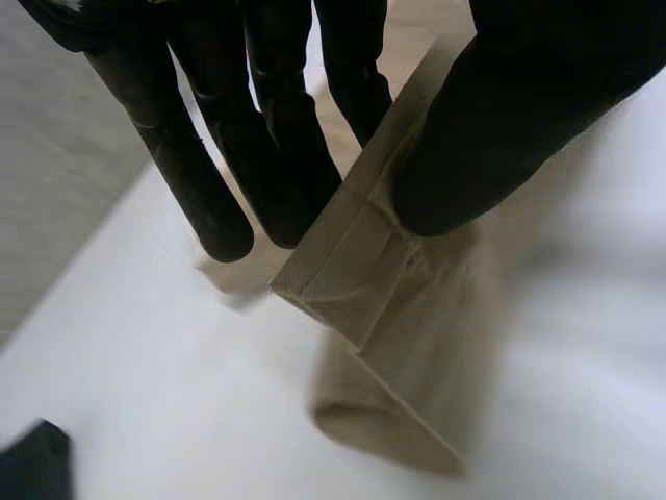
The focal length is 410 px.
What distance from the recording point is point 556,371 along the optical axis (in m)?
0.224

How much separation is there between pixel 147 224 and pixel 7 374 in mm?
295

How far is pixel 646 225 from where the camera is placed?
244mm

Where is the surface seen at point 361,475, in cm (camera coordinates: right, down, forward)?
(1.7, 13.4, 24.5)

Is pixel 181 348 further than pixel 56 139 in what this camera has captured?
No

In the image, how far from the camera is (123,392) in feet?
1.346

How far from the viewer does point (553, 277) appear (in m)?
0.253

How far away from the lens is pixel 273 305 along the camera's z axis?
36.5 cm

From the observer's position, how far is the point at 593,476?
19.2 centimetres

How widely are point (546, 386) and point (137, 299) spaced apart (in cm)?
45.5

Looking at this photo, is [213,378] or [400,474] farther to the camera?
[213,378]

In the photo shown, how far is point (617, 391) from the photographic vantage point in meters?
0.206

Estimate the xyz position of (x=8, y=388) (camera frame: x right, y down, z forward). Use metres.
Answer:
(-0.453, 0.187, 0.564)

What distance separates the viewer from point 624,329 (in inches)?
8.65

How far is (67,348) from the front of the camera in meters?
0.533

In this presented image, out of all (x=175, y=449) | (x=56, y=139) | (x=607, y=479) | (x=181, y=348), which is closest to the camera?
(x=607, y=479)

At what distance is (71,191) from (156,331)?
1.351ft

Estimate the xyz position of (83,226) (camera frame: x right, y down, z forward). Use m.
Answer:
(-0.443, -0.048, 0.719)

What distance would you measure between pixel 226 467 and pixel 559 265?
0.268 metres

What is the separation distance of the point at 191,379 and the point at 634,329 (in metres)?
0.333

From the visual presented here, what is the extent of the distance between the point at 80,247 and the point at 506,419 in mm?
743

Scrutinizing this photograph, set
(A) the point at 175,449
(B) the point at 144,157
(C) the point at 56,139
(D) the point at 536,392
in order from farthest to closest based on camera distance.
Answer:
(B) the point at 144,157 > (C) the point at 56,139 > (A) the point at 175,449 > (D) the point at 536,392

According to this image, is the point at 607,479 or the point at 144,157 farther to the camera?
the point at 144,157
